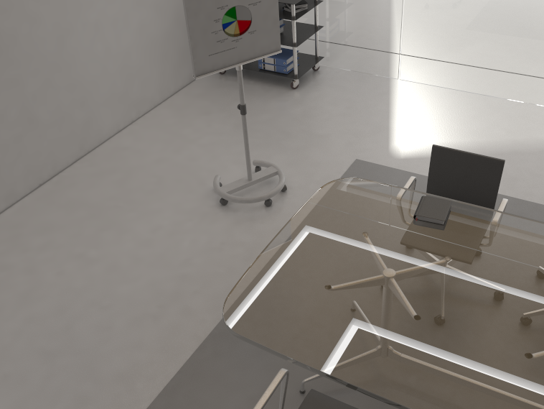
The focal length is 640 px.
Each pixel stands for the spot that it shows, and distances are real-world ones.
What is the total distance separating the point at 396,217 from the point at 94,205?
250cm

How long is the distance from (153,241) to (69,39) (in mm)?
1787

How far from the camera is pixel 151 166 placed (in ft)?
17.2

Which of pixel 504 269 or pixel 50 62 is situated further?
pixel 50 62

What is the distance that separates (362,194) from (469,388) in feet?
4.40

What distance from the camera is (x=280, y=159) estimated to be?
519 centimetres

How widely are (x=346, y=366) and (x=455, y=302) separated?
0.61 metres

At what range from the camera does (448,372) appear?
249cm

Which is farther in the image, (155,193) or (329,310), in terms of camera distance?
(155,193)

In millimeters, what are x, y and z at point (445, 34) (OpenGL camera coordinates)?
(1580, 1550, -5761)

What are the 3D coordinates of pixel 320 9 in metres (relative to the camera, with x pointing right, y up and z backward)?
(0.48, 1.92, -6.28)

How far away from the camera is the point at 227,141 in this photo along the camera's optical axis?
548cm

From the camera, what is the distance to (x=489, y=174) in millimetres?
3610

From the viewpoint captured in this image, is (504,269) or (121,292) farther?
(121,292)

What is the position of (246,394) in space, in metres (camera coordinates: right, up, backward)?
(-0.13, -1.00, -3.35)

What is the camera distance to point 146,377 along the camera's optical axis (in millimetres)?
3489

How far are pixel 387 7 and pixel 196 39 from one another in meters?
2.61

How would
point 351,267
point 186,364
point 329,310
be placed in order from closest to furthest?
1. point 329,310
2. point 351,267
3. point 186,364

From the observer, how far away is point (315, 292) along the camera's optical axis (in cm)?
291

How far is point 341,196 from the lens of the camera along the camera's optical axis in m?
3.49

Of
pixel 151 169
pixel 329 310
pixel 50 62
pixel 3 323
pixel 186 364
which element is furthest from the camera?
pixel 151 169

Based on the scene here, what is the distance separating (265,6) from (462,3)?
7.40 ft

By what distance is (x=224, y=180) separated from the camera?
4995mm
